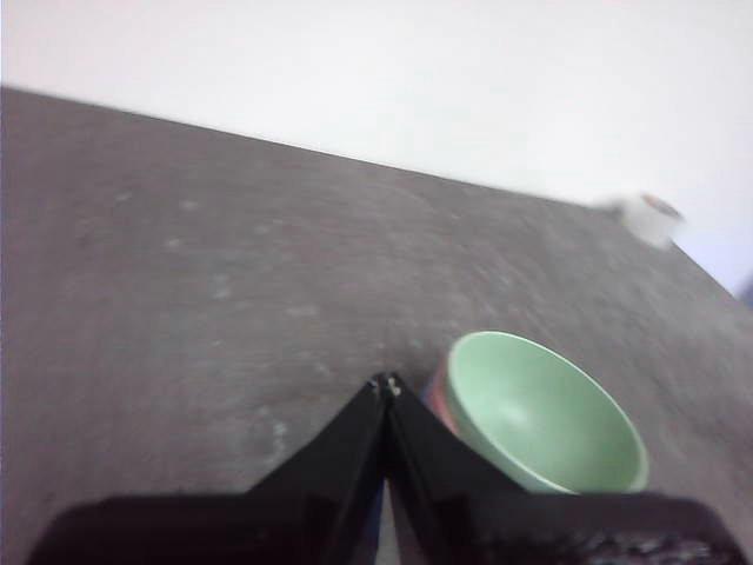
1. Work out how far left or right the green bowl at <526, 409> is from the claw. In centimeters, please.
right: 12 centimeters
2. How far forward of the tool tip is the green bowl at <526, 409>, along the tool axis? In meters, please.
approximately 0.28 meters
